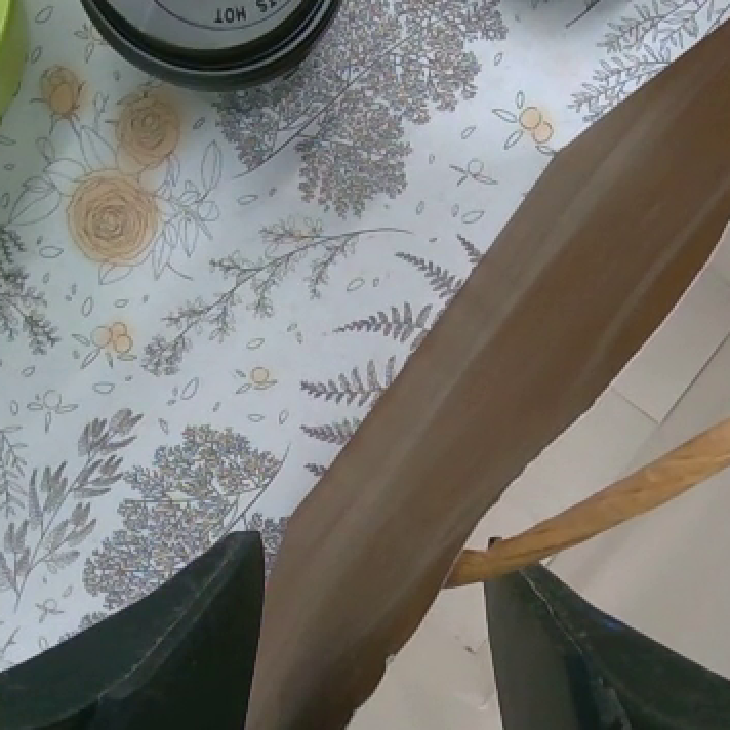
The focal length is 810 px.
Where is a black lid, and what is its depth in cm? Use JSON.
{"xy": [212, 21], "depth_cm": 24.3}
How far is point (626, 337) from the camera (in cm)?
11.2
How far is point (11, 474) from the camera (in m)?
0.368
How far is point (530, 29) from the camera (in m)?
0.342
